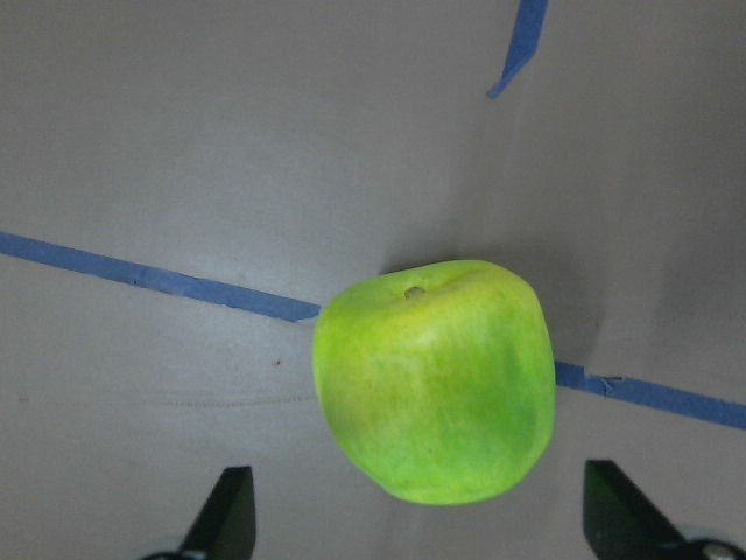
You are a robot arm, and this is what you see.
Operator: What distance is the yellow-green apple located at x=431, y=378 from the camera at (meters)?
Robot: approx. 0.155 m
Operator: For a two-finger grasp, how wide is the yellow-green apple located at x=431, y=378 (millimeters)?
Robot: approx. 76 mm
